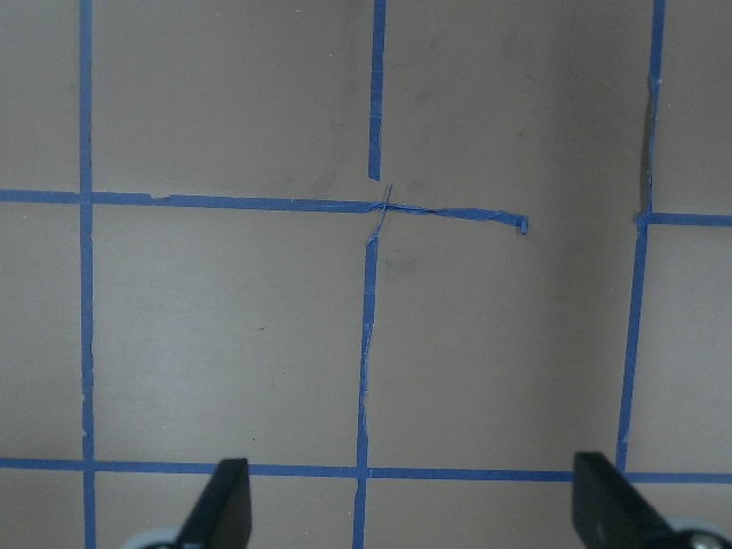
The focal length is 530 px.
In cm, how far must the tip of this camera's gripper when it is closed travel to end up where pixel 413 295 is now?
31.0

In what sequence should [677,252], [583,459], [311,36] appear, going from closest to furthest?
[583,459] < [311,36] < [677,252]

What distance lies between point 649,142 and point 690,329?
0.172 m

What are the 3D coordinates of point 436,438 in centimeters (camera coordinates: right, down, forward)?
(6.2, 14.7, 48.1)

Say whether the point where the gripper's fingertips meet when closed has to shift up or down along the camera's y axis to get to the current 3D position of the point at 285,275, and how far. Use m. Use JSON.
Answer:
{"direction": "up", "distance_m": 0.059}

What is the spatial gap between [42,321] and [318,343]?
240 mm

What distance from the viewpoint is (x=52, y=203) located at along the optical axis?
17.69 inches

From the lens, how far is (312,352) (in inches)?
18.49

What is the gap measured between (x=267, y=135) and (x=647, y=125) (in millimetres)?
326

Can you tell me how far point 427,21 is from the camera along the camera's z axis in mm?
441

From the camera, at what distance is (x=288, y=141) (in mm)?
449

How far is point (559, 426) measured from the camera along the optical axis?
1.584 feet

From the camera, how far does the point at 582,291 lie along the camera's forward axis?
47.0 cm

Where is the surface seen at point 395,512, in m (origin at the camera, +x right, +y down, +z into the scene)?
(0.025, 0.218, 0.488)

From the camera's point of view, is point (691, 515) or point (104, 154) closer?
point (104, 154)

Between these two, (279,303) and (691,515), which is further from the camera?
(691,515)

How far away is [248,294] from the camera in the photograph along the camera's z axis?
46.2cm

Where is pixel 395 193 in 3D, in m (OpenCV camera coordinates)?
(0.024, -0.071, 0.456)

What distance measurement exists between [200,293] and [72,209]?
12.8cm

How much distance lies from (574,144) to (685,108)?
10.0cm

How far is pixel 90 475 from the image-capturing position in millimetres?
477

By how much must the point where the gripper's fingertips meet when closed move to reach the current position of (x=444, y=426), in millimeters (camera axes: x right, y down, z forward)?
(57, 78, 320)

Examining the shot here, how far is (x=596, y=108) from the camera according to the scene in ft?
1.482

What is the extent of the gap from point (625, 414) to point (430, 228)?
247 millimetres

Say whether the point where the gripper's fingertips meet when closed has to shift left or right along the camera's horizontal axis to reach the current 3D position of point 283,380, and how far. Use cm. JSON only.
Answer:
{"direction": "left", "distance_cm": 8.7}

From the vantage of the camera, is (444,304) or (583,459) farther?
(444,304)

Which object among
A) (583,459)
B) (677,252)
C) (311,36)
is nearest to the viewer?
(583,459)
